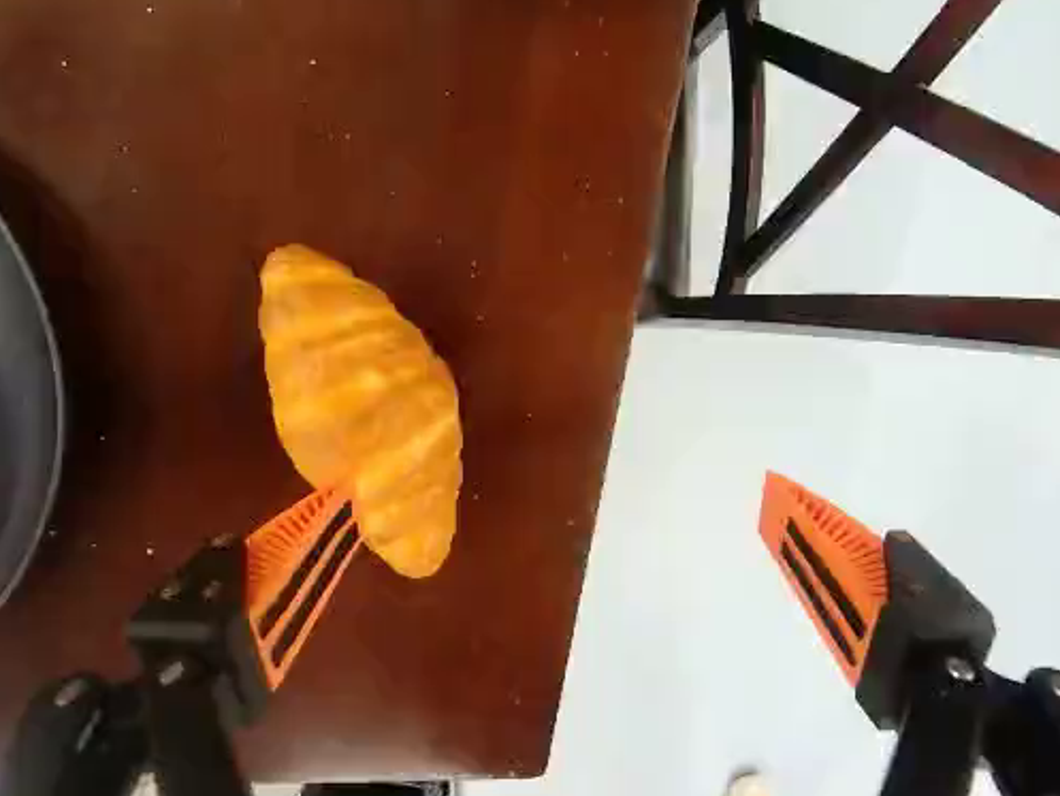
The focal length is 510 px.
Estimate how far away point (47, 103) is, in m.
0.190
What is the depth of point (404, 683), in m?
0.246
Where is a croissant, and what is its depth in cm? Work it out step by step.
Location: (361, 389)
Edges: (261, 297), (455, 504)
Size in pixels = √((455 - 261)² + (504 - 297)²) = 284 px
Real size ≈ 11.1 cm
Depth = focal length · real size / size in pixels = 510 · 11.1 / 284 = 19.9 cm
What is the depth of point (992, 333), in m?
0.299
